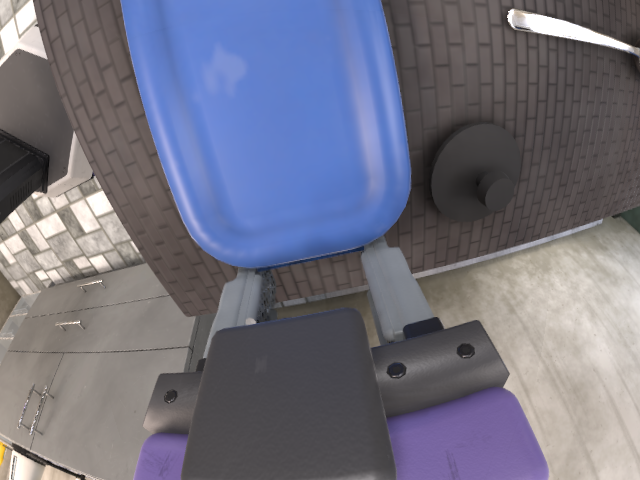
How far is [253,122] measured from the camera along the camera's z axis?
103mm

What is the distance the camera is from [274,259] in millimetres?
126

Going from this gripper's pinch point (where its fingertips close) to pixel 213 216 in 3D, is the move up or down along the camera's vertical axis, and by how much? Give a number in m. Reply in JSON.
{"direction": "up", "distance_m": 0.018}

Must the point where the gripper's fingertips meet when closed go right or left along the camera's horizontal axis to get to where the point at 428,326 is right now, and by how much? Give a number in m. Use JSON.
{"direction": "right", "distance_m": 0.036}

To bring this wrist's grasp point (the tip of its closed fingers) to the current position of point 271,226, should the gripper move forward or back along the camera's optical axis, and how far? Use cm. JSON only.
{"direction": "back", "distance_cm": 3.5}

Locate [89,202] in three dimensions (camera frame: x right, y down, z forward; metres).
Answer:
(-0.882, -0.143, 0.881)

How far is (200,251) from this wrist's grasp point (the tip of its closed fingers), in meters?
0.074

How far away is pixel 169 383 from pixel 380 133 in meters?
0.110

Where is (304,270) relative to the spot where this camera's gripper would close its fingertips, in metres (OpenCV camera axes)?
(-0.007, 0.012, 0.034)

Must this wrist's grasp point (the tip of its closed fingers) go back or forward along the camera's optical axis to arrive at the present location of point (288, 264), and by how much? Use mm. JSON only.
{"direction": "back", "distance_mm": 27}

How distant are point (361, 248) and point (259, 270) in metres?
0.047

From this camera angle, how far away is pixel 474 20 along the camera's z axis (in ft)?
0.341

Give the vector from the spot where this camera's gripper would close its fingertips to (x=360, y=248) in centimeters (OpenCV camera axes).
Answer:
(2.1, -0.4, -2.9)

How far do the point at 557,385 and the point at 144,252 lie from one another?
3.901 ft

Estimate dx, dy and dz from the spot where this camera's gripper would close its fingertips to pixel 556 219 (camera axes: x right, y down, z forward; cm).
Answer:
(19.6, -2.5, 2.8)

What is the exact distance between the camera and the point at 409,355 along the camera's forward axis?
6.6 centimetres

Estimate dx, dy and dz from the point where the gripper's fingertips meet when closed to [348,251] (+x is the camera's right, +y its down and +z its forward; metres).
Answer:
(0.016, -0.003, -0.028)

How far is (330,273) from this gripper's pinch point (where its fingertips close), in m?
0.042

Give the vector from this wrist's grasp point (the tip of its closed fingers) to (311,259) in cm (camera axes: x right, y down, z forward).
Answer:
(-0.1, 0.1, -2.7)

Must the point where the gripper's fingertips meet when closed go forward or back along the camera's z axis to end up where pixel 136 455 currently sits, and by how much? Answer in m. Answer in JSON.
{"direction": "forward", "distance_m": 0.260}
